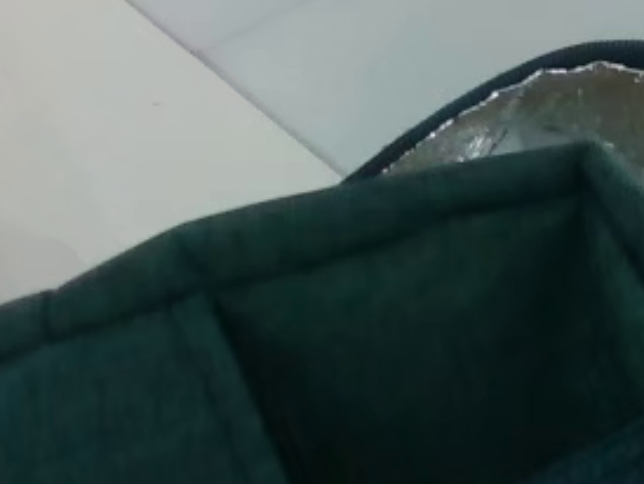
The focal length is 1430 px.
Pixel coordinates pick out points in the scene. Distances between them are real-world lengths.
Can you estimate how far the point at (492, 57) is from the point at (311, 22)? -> 11.8 centimetres
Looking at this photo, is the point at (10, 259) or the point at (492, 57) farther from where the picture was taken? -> the point at (492, 57)
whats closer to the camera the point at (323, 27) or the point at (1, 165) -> the point at (1, 165)
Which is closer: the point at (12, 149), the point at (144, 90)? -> the point at (12, 149)
